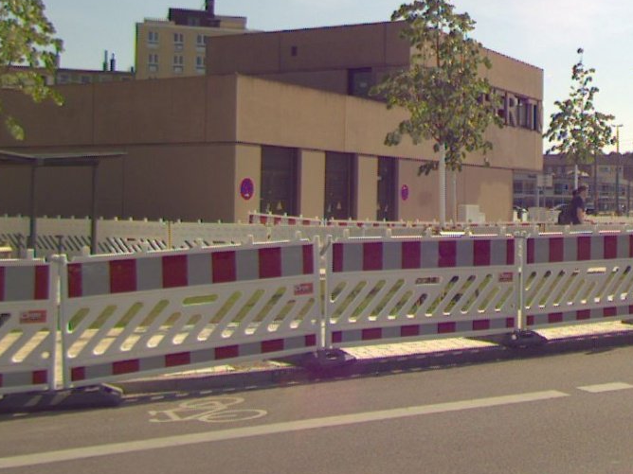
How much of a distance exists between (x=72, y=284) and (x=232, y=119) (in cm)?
1748

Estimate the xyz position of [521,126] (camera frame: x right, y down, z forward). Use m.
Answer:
(9.16, -4.74, 40.82)

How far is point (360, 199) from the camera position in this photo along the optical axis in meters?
29.9

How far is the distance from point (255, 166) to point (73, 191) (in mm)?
5647

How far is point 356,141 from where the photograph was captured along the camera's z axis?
1167 inches

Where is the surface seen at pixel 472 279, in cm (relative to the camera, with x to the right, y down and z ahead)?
(245, 65, 1454)

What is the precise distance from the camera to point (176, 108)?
84.2 ft

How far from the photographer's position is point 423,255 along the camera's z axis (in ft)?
29.0

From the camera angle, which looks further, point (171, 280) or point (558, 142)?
point (558, 142)

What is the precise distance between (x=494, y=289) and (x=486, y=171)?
23.3m

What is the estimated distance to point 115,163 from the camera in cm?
2695

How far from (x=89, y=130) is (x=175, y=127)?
3.07m

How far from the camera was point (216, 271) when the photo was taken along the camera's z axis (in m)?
7.99

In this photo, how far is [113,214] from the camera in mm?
27127

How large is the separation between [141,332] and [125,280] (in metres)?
2.94

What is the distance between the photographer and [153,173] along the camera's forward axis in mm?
26221

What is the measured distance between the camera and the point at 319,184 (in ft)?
93.1

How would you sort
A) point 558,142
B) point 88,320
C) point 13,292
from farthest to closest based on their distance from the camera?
point 558,142 > point 88,320 > point 13,292

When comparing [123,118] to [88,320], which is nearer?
[88,320]

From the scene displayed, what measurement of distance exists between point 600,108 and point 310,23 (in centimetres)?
1217

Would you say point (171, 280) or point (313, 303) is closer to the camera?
point (171, 280)

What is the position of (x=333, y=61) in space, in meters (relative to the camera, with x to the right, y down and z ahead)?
(0.64, -6.11, 33.75)

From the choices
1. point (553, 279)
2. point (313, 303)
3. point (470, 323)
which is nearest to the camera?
point (470, 323)
